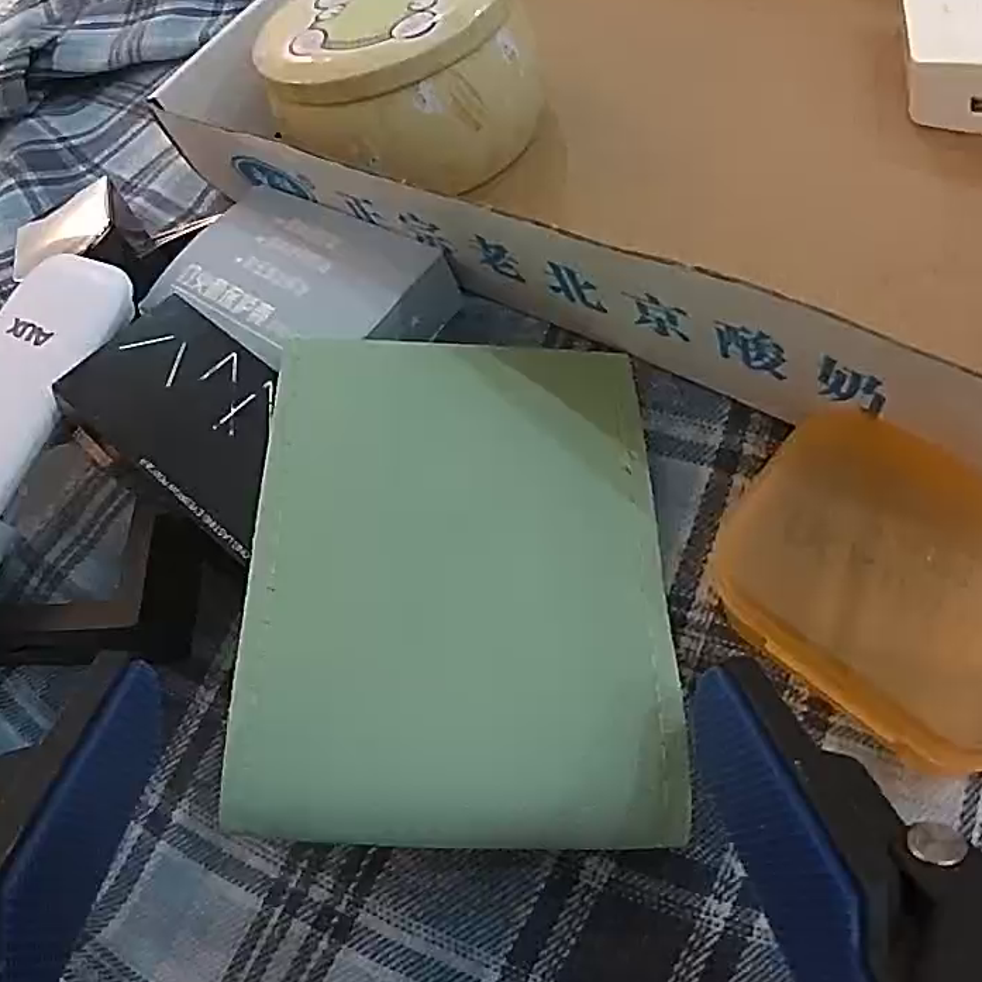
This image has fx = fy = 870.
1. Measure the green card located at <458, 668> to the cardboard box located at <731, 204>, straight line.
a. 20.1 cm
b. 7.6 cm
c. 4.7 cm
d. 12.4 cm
d
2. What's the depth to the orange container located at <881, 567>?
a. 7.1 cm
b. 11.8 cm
b
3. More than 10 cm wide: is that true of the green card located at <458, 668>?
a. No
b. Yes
a
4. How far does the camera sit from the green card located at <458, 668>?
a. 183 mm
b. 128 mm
b
